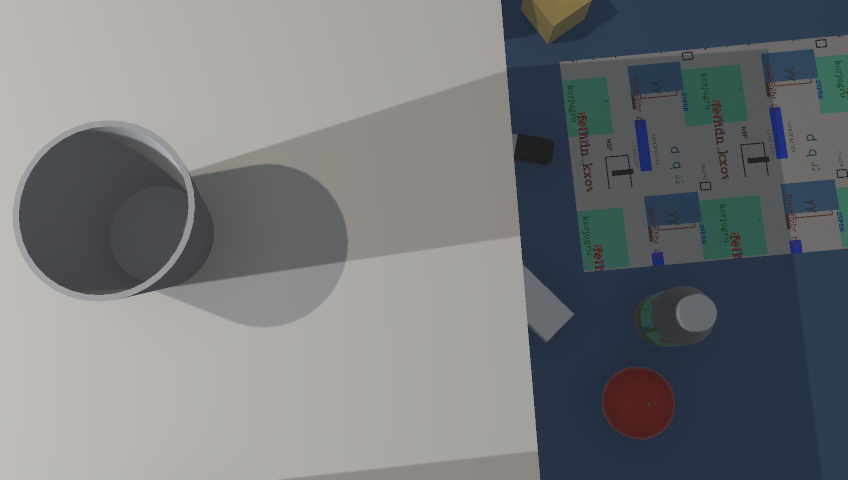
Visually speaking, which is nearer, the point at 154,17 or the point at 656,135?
the point at 154,17

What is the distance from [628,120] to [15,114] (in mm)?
553

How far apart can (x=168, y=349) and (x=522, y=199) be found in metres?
0.434

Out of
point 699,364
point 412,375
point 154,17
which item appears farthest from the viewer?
point 699,364

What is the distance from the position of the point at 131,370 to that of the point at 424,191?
19.1 centimetres

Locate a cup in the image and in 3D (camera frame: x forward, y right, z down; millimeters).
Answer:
(110,214), at (474, -175, -14)

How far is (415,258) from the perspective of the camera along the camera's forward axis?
47.4 cm

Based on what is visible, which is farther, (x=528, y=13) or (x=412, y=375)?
(x=528, y=13)

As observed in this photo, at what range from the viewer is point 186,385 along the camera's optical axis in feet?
1.534

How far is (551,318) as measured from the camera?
30.74 inches

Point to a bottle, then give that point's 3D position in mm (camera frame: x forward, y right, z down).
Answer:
(675, 317), at (695, 206, 64)

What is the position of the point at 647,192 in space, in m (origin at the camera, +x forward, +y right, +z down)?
(0.818, 0.216, -0.046)

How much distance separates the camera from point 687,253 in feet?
2.652

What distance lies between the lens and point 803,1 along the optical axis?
0.841m

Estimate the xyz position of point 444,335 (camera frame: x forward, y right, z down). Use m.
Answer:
(0.468, 0.011, 0.053)

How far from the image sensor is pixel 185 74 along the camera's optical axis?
0.493 metres

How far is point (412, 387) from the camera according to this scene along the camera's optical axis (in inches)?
18.27

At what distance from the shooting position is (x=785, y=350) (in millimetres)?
793

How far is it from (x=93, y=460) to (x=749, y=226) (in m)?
0.616
